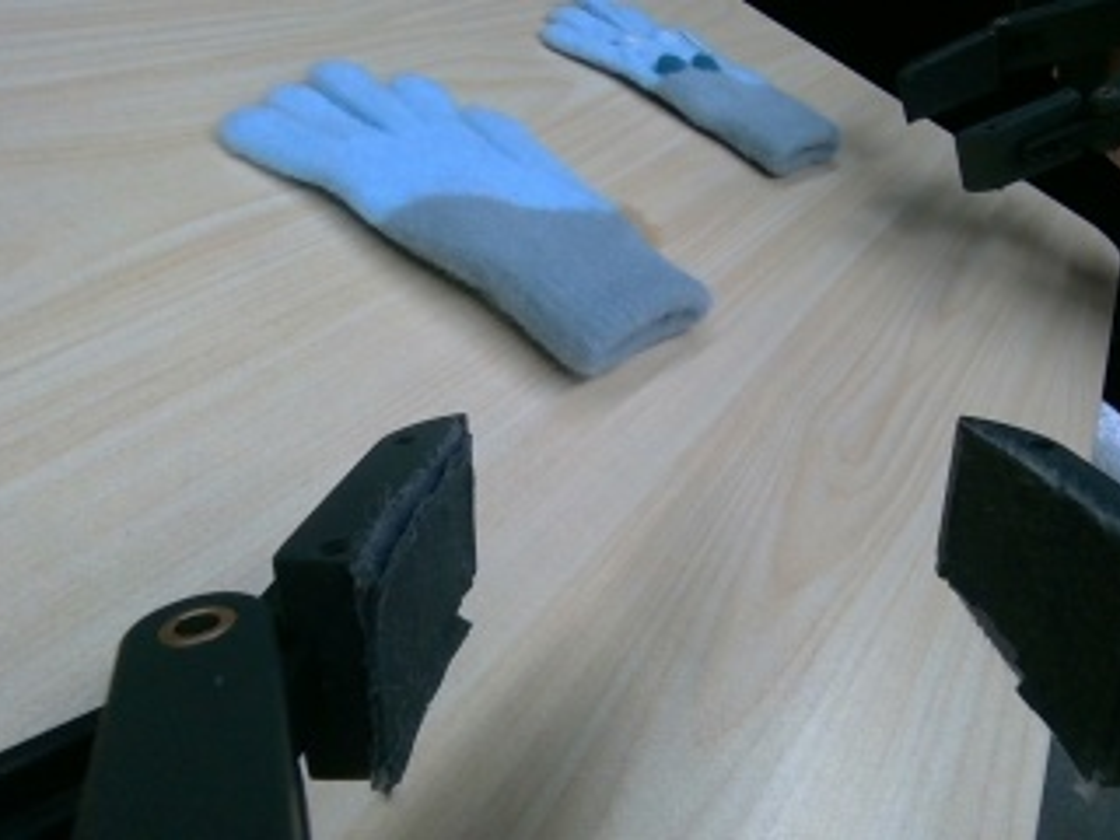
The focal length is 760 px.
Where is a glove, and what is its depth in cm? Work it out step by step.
Pixel: (439, 169)
Edge pixels: (293, 84), (678, 333)
Size in the image = sqrt((678 - 293)^2 + (333 - 84)^2) = 459 px
Real size: about 13.4 cm
Depth = focal length * real size / size in the image = 760 * 13.4 / 459 = 22.2 cm
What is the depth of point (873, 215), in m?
0.321
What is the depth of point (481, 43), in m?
0.292
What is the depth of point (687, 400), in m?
0.201
